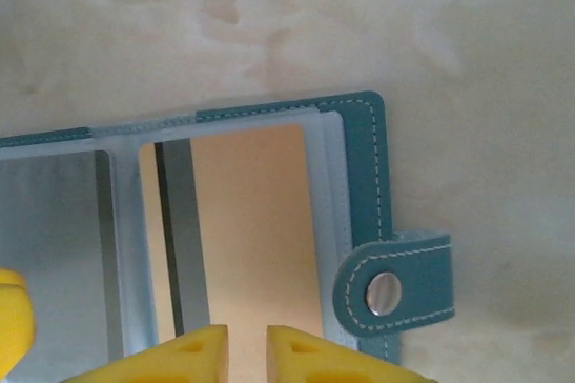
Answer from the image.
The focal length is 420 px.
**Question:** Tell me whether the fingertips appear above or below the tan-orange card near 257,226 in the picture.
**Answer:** below

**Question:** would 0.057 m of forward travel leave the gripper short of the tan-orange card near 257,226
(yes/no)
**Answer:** no

